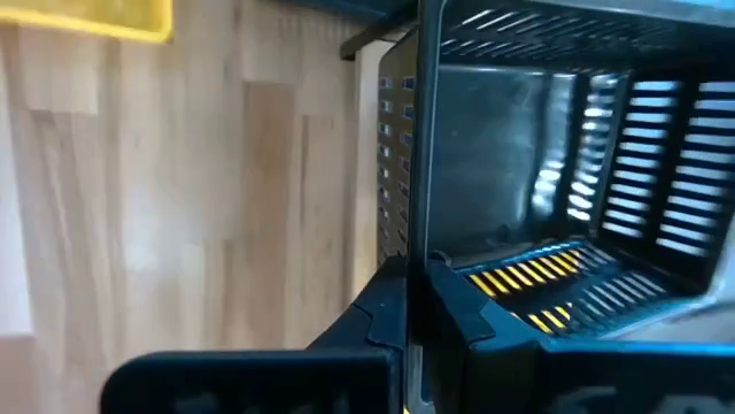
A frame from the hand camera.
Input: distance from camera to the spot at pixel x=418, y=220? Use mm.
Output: Approx. 96 mm
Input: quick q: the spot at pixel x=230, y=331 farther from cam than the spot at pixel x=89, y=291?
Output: Yes
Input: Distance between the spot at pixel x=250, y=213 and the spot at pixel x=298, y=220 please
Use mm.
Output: Approx. 38 mm
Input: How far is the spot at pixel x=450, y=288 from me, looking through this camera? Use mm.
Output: Approx. 83 mm
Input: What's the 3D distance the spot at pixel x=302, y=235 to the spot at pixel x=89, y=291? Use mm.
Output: Approx. 152 mm
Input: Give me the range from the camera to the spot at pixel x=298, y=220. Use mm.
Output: Approx. 305 mm
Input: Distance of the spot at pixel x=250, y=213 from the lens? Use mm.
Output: Approx. 289 mm
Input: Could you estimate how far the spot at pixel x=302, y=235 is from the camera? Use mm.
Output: Approx. 309 mm
